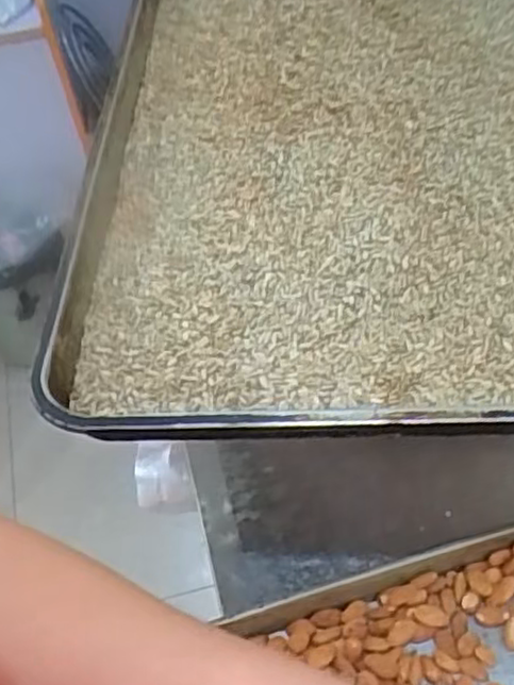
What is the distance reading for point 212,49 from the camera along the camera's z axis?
28.88 inches

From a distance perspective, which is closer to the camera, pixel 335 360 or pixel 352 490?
pixel 335 360

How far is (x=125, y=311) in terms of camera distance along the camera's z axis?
1.673 ft

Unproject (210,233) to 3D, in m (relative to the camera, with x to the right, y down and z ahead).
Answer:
(-0.033, -0.076, 0.559)

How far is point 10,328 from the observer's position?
1.595 meters

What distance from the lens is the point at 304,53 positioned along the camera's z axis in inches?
28.05

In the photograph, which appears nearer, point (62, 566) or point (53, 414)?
point (62, 566)

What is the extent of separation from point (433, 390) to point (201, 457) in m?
0.213

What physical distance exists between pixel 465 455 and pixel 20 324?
1.220 m

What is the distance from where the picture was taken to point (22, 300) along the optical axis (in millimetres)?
1567

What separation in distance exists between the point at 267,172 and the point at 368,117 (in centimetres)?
10.8

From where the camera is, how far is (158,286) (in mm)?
521

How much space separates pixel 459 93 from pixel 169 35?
0.269m

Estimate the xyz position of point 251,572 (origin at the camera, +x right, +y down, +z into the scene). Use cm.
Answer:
(-0.4, 16.8, 53.0)

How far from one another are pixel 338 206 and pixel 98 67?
1312 mm

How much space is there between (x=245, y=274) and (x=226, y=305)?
29mm

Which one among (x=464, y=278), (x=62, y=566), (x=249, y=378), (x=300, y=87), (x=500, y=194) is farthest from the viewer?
(x=300, y=87)

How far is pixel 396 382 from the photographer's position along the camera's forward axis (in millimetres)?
454

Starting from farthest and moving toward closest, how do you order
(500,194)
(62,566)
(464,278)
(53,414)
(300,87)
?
(300,87), (500,194), (464,278), (53,414), (62,566)

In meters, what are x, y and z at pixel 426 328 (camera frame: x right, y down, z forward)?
(0.109, -0.008, 0.483)

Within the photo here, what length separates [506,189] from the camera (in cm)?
57.0

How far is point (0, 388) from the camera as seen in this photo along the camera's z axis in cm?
166.2

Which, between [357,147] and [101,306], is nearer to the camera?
[101,306]
